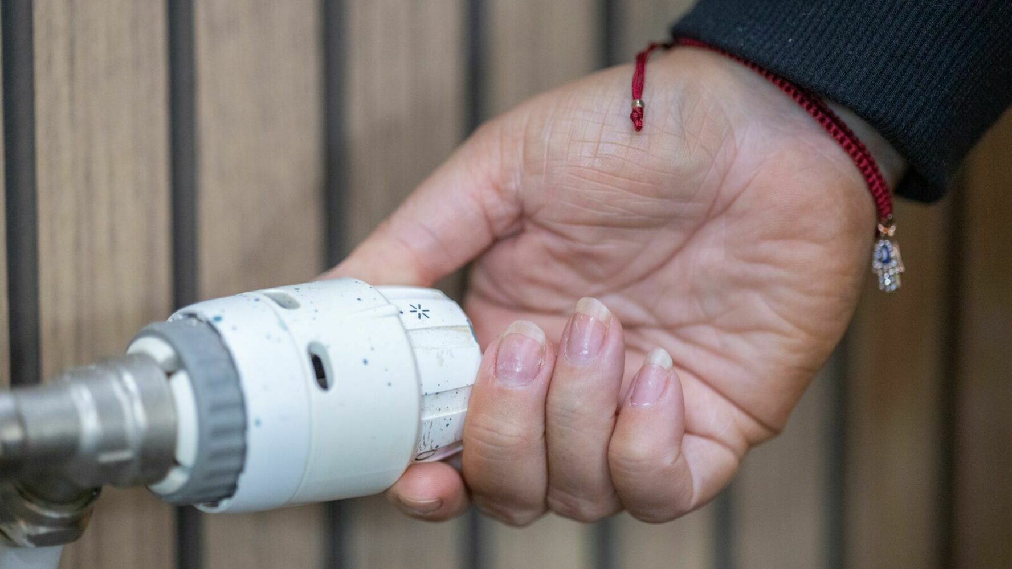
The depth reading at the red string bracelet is 12.1 in.
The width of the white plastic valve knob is 1.6 in.
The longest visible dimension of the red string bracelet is 3.2 in.
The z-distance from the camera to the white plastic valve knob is 9.6 in.
